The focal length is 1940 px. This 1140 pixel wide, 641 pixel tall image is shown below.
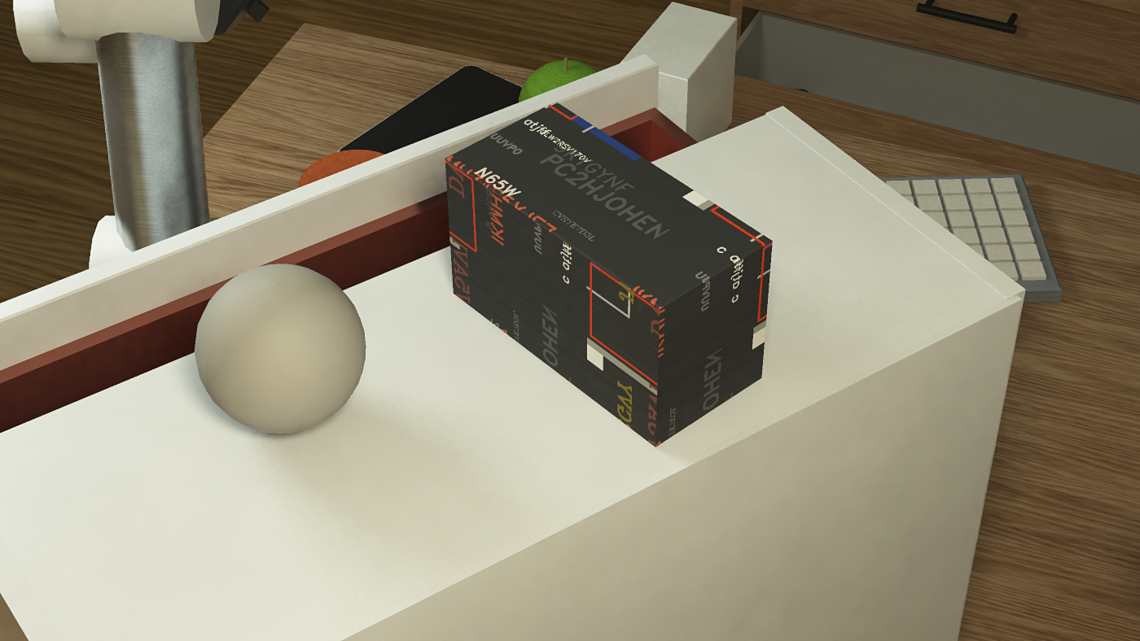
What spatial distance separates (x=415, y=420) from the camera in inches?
30.83

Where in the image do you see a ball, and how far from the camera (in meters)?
(280, 348), 0.733 meters

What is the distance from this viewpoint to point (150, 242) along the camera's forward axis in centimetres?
103.4

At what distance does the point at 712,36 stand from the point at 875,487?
2.026ft

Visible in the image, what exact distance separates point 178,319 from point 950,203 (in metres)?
0.665

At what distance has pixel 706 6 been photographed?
9.245ft

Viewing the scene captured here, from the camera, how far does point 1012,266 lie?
132.7cm

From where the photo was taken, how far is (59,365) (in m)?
0.873

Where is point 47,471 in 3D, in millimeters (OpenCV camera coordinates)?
(-205, 59, 763)

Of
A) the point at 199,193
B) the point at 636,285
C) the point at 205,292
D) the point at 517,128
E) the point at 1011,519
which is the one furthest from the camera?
the point at 1011,519

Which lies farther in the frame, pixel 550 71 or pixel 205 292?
pixel 550 71

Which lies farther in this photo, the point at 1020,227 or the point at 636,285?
the point at 1020,227

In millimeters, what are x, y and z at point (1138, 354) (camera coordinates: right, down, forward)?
(376, 22, 1284)

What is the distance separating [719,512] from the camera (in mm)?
794

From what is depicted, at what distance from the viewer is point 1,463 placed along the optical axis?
76.6 centimetres

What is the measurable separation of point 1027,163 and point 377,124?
42.41 inches

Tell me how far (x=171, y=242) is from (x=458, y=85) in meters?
0.644

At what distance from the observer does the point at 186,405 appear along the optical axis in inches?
31.12
